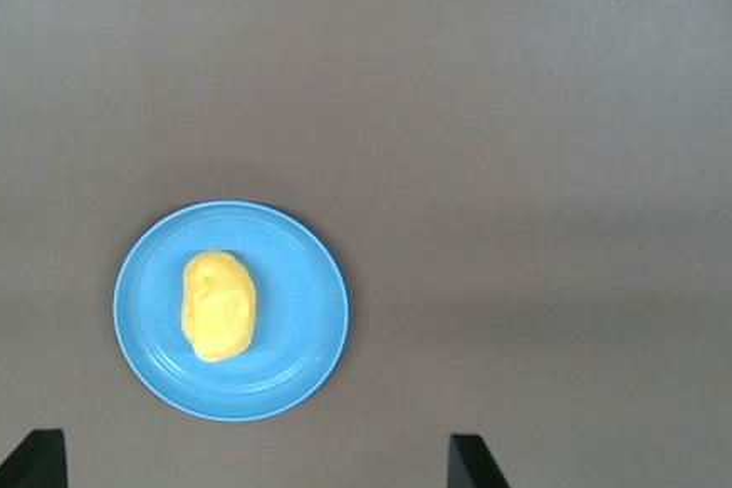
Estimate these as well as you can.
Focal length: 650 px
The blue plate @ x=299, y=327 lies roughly 40 centimetres from the fingertips.
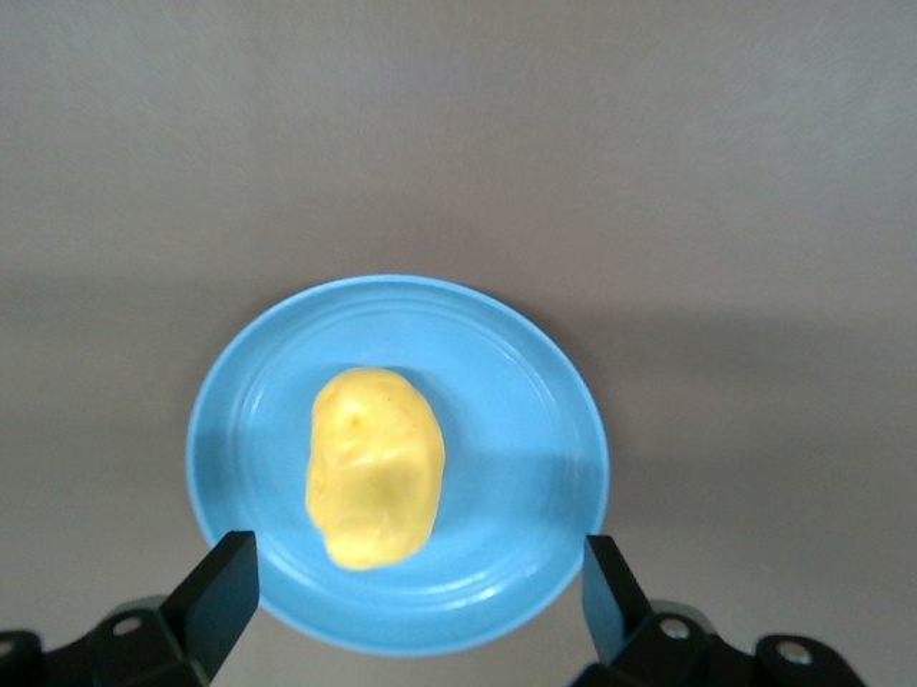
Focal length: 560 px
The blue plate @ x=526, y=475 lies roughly 11 centimetres from the fingertips.
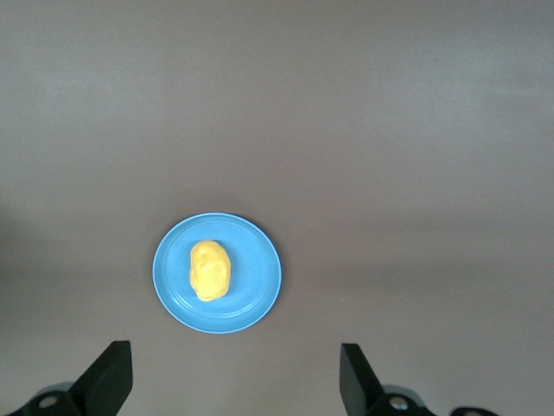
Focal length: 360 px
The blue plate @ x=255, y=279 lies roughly 40 centimetres from the fingertips.
